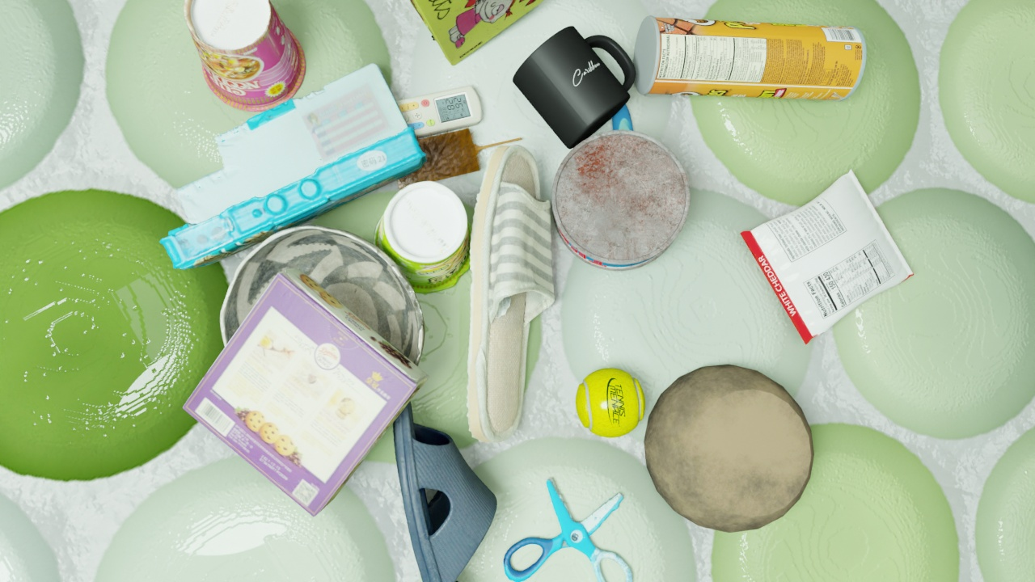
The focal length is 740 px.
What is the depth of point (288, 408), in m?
0.59
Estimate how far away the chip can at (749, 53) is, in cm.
75.2
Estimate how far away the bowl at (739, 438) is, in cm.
71.0
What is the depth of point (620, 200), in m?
0.70
